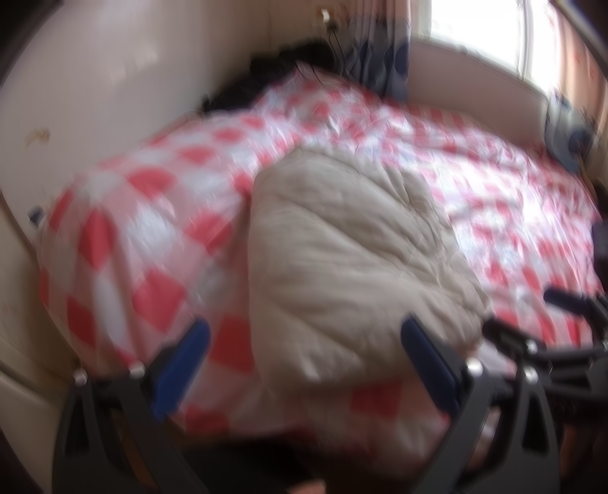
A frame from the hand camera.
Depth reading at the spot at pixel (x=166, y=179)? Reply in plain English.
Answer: The depth of the spot at pixel (x=166, y=179) is 269 mm.
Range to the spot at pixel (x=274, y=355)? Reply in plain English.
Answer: The spot at pixel (x=274, y=355) appears at a camera distance of 166 mm.
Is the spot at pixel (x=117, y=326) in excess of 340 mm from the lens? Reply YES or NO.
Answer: NO
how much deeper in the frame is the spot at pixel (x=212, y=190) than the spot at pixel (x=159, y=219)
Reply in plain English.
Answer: The distance from the camera to the spot at pixel (x=212, y=190) exceeds that to the spot at pixel (x=159, y=219) by 70 mm.
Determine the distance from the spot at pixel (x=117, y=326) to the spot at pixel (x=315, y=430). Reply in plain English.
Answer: The actual distance between the spot at pixel (x=117, y=326) and the spot at pixel (x=315, y=430) is close to 233 mm.
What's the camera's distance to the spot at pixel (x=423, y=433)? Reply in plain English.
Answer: In this image, the depth of the spot at pixel (x=423, y=433) is roughly 172 mm.
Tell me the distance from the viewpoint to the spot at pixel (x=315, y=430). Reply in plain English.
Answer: The estimated depth of the spot at pixel (x=315, y=430) from the camera is 193 mm.
